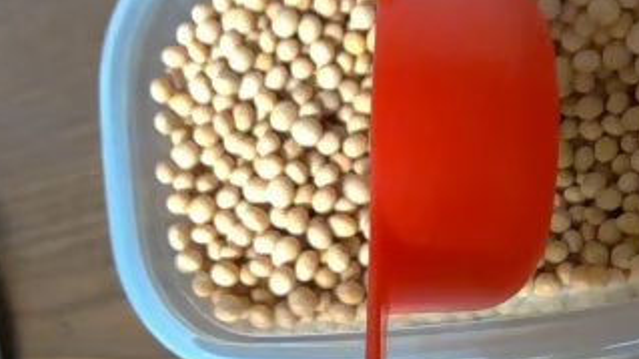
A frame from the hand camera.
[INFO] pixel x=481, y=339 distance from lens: 5.2 inches
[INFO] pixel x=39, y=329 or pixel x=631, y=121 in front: Pixel x=631, y=121
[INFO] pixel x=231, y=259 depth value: 6.9 inches
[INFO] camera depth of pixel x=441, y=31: 3.9 inches
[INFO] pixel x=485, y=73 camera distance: 3.8 inches
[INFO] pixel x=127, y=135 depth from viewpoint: 7.1 inches
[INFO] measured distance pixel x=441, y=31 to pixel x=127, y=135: 4.2 inches
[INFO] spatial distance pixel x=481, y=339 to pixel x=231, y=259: 2.8 inches
